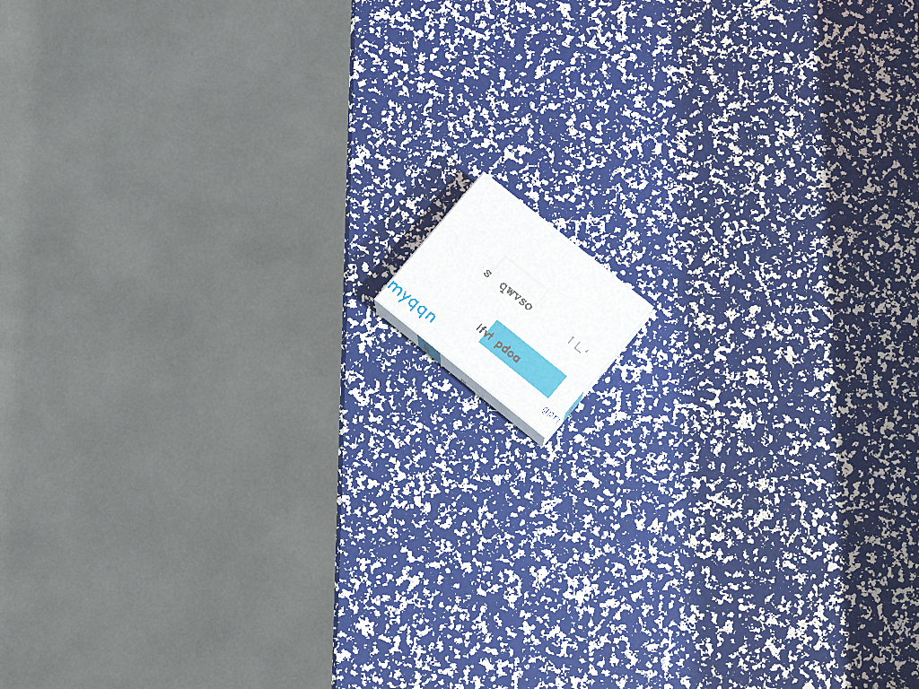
Q1. How far from the camera would you say the box at 512,309 is? I need it in centimeters.
A1. 82.5 cm

Q2. Estimate the distance between the camera and point 335,300. I need it in centimeters.
A2. 154.7 cm

Q3. How much is the distance from the box at 512,309 to point 89,1? I need it in centimeters.
A3. 86.6 cm

Q4. point 598,501 vs point 89,1, which is further away
A4. point 89,1

Q5. Depth-wise, which is further back, point 213,232 or point 514,244?
A5. point 213,232

Q6. Depth estimate for point 375,682, please. I need it in centimeters.
A6. 82.1 cm

Q7. Range to point 451,337? I need it in centimeters.
A7. 82.3 cm

Q8. How far apart are point 598,501 and point 451,337 in real space, point to point? I need it in centimeters.
A8. 8.9 cm

